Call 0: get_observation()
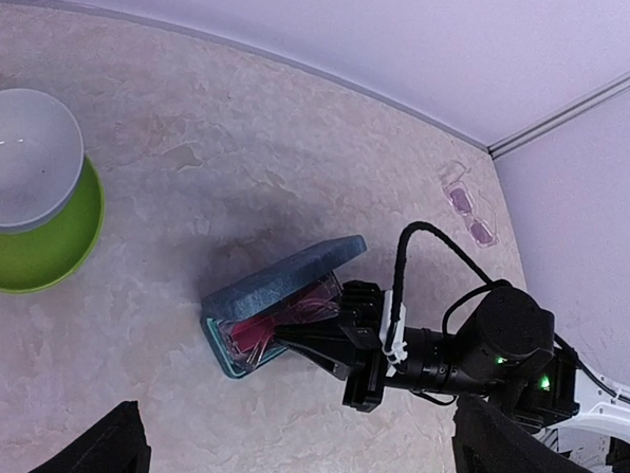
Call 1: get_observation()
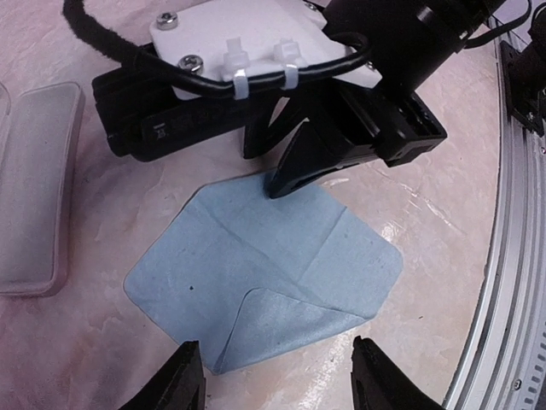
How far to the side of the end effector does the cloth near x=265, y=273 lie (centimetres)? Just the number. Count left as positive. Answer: 0.6
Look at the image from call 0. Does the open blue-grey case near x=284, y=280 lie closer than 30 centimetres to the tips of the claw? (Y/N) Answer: Y
